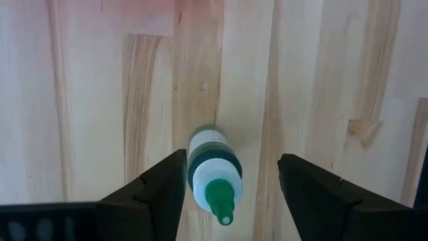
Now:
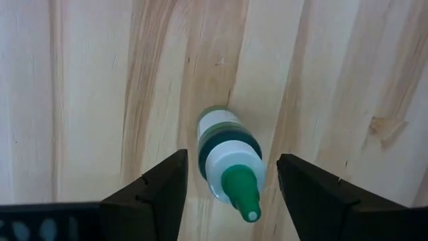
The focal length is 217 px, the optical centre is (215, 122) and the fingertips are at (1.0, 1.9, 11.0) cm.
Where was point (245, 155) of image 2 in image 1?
[225, 171]
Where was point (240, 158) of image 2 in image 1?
[221, 174]
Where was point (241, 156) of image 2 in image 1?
[221, 171]
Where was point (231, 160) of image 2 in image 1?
[213, 175]
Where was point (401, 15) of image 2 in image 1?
[359, 29]
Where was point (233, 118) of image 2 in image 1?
[218, 137]
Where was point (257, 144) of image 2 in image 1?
[236, 159]
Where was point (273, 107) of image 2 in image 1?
[257, 120]
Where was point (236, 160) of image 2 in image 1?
[218, 175]
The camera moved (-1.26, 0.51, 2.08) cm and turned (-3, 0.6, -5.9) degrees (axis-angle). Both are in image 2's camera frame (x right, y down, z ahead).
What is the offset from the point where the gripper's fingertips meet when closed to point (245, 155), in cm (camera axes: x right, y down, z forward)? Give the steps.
In image 1: (225, 171)
Lens distortion: small
Without the rotation = (225, 171) rotated by (3, -0.6, 5.9) degrees = (218, 160)
Shift in x = 218 − 245 = -27 px
Pixels from centre = 218 − 215 = 3 px
Depth = (focal length × move right − pixels from centre × move ahead) ÷ shift = (217 × (-1.26) − 3 × 2.08) ÷ (-27) = (-273.42 − 6.24) ÷ (-27) = -279.66 ÷ (-27) = 10.4 cm
Right of the camera = (x − centre x) × depth ÷ focal length = (245 − 215) × 10.4 ÷ 217 = 1.4 cm
Down from the camera = (y − centre y) × depth ÷ focal length = (155 − 122) × 10.4 ÷ 217 = 1.6 cm
Offset = (right, down, depth) − fingertips = (1.4, 1.6, 10.4) − (1.0, 1.9, 11.0) = (0.4, -0.3, -0.6) cm
Between the fingers? yes
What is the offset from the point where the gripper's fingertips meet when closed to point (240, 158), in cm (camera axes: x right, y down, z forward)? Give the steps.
In image 1: (221, 174)
Lens distortion: small
Without the rotation = (221, 174) rotated by (3, -0.6, 5.9) degrees = (214, 162)
Shift in x = 214 − 240 = -26 px
Pixels from centre = 214 − 215 = -1 px
Depth = (focal length × move right − pixels from centre × move ahead) ÷ shift = (217 × (-1.26) − (-1) × 2.08) ÷ (-26) = (-273.42 − (-2.08)) ÷ (-26) = -271.34 ÷ (-26) = 10.4 cm
Right of the camera = (x − centre x) × depth ÷ focal length = (240 − 215) × 10.4 ÷ 217 = 1.2 cm
Down from the camera = (y − centre y) × depth ÷ focal length = (158 − 122) × 10.4 ÷ 217 = 1.7 cm
Offset = (right, down, depth) − fingertips = (1.2, 1.7, 10.4) − (1.0, 1.9, 11.0) = (0.2, -0.2, -0.6) cm
Between the fingers? yes
